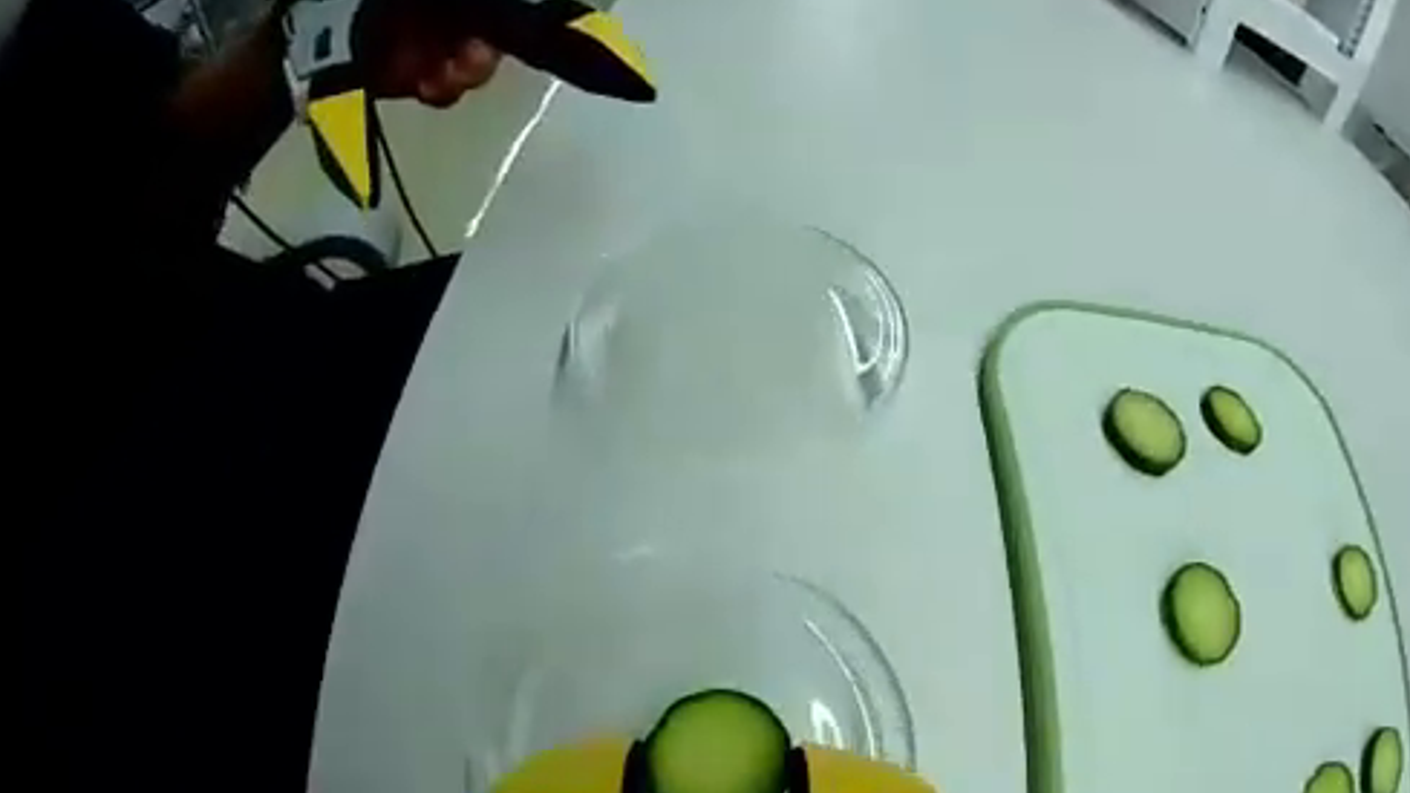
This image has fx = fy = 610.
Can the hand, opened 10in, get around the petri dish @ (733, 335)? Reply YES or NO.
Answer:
YES
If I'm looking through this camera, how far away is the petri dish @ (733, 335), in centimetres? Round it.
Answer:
21cm
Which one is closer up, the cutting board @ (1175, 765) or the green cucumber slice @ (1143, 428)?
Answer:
the cutting board
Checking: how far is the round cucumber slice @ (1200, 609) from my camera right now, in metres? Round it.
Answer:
0.14m
